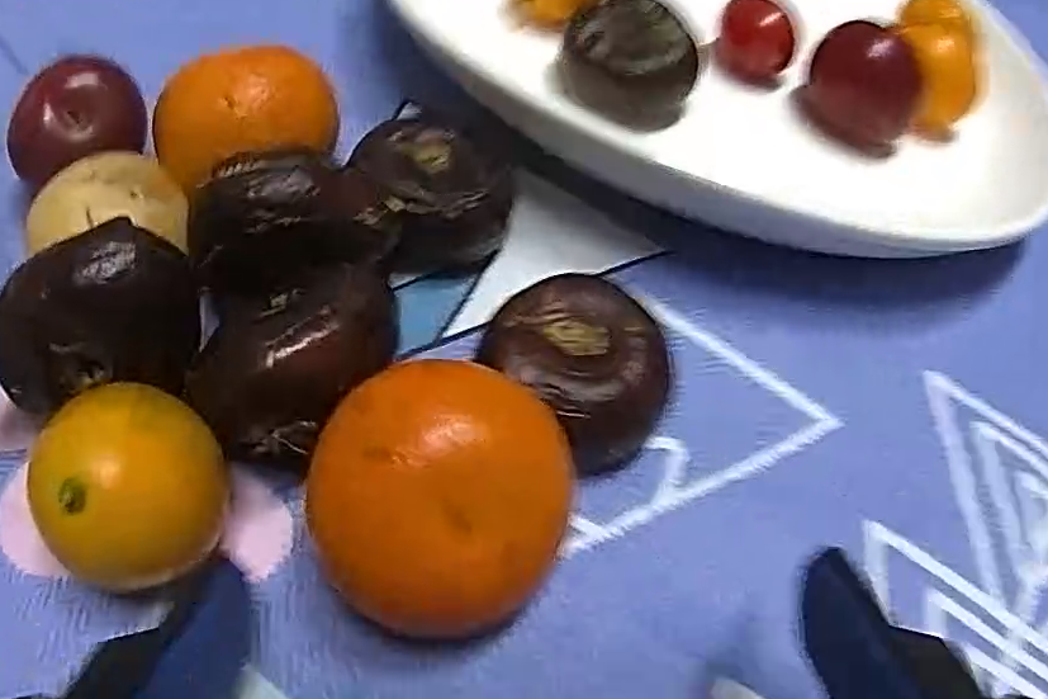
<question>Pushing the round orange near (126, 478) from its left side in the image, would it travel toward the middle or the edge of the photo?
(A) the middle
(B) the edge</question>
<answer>A</answer>
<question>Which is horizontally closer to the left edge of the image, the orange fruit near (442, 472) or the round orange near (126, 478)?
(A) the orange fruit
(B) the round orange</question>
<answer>B</answer>
